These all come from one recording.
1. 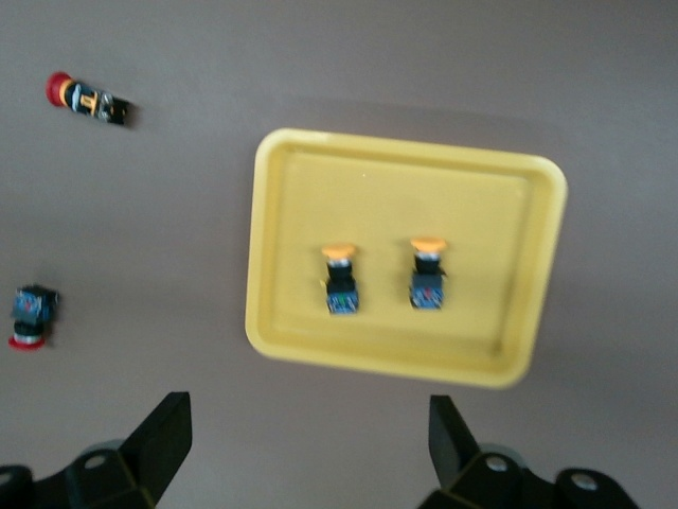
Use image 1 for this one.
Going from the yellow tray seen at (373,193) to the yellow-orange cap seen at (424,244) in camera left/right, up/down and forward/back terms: 2 in right, 2 in down and 0 in back.
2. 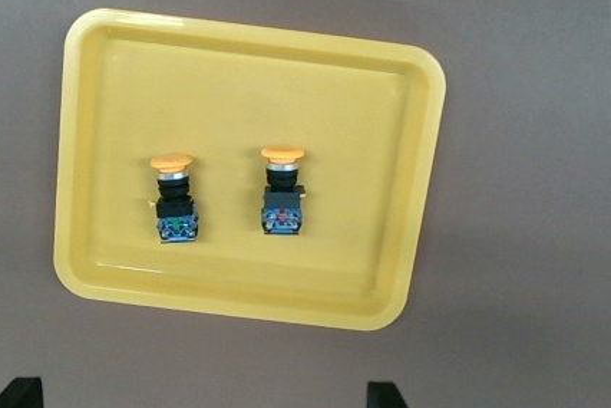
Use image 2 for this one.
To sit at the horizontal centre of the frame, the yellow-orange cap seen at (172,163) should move right.
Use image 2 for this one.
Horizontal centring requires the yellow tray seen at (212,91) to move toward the right.
